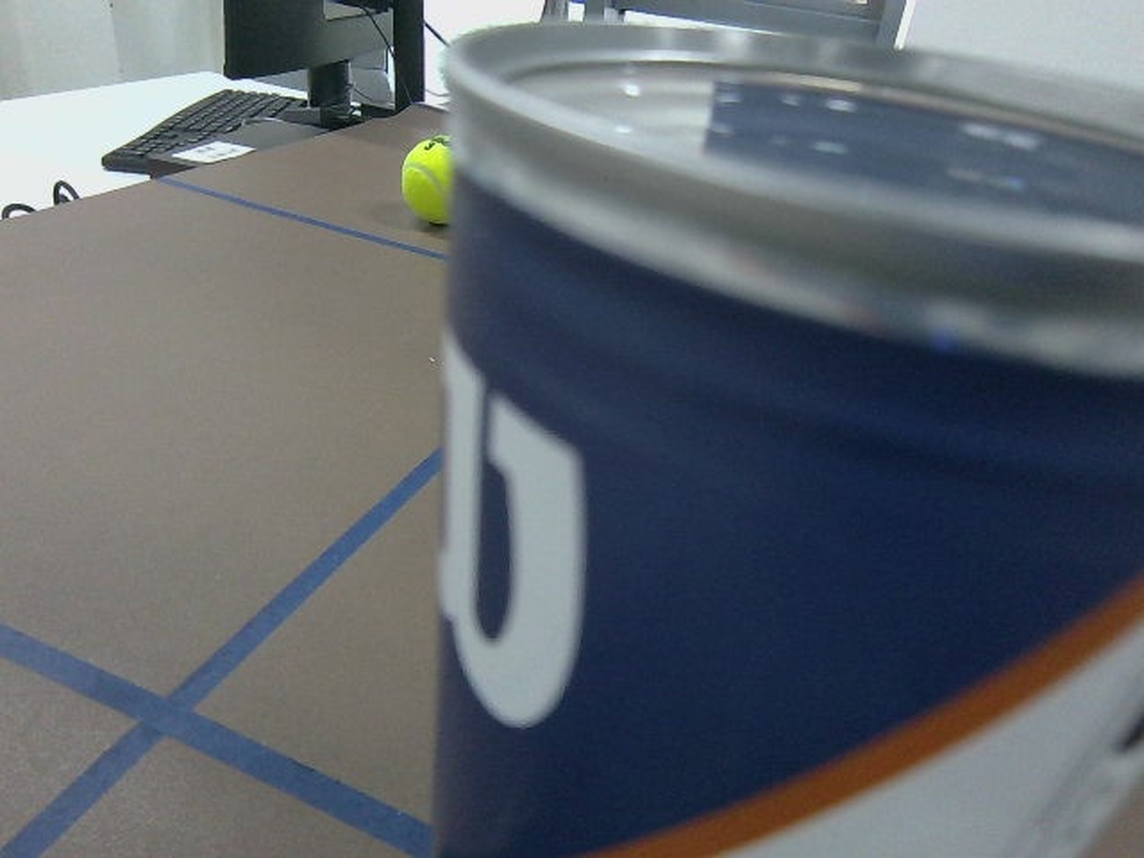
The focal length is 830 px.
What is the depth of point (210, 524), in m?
0.330
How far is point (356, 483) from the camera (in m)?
0.364
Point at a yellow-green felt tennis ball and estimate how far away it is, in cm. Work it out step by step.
Position in the image: (426, 170)
Endpoints: (427, 140), (427, 220)
Size in the image = 220 - 140 = 80 px
Physical size ~ 6.0 cm
Depth = focal length * physical size / size in the image = 830 * 6.0 / 80 = 62.2 cm
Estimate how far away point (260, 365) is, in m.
0.441
